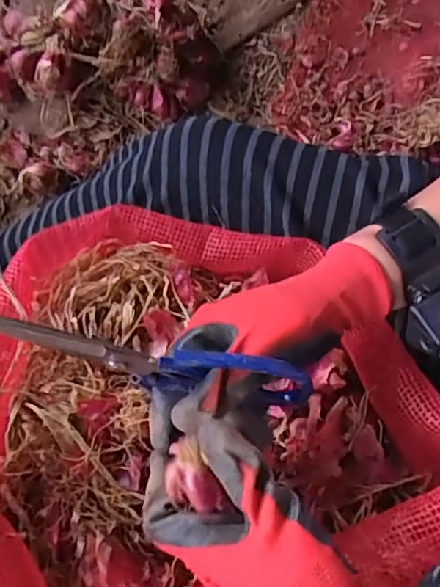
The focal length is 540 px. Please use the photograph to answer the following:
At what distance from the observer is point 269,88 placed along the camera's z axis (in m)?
0.864

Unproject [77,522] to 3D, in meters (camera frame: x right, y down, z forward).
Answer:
(-0.098, 0.159, 0.379)

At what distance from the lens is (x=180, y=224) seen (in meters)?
0.442

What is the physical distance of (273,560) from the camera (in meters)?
0.266

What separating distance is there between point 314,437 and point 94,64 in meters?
0.625

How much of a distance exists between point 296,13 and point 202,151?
1.942 ft

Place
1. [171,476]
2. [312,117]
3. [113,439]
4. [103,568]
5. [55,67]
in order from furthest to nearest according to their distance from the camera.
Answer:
[312,117]
[55,67]
[113,439]
[103,568]
[171,476]

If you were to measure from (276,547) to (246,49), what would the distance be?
0.808 meters

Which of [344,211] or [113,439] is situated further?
[344,211]

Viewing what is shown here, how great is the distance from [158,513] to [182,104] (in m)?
0.666

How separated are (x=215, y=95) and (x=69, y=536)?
2.183ft

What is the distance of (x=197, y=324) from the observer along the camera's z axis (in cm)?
33.5

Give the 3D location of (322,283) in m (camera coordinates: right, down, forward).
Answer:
(0.064, -0.006, 0.330)

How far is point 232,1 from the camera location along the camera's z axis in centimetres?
92.1

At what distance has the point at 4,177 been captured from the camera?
805 mm

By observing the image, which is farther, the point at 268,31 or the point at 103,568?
the point at 268,31

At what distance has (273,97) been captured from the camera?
2.782 ft

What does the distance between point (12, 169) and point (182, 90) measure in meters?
0.274

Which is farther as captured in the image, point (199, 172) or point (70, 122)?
point (70, 122)

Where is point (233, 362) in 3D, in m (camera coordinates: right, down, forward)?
(0.008, 0.038, 0.295)

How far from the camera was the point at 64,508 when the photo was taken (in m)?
0.386

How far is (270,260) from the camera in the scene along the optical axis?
43.8 centimetres

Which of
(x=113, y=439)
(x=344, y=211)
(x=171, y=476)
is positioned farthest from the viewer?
(x=344, y=211)
